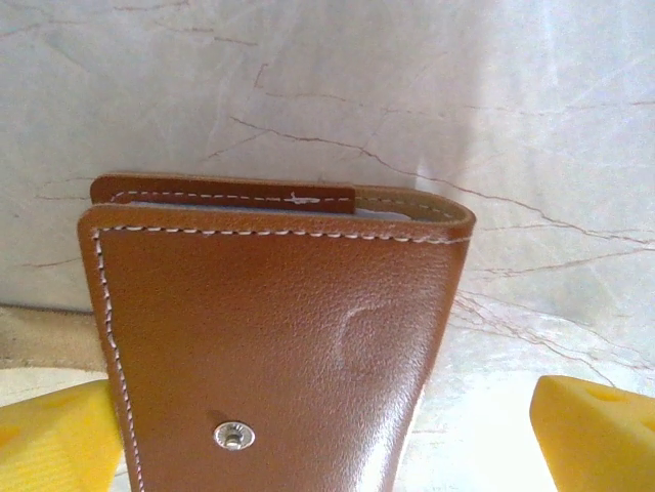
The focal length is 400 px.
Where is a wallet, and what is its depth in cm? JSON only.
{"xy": [276, 308], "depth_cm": 7.7}
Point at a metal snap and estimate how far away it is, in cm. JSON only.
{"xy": [234, 436], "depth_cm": 9.3}
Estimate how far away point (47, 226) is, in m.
0.096
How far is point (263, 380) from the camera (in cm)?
8.5
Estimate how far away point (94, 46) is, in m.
0.076
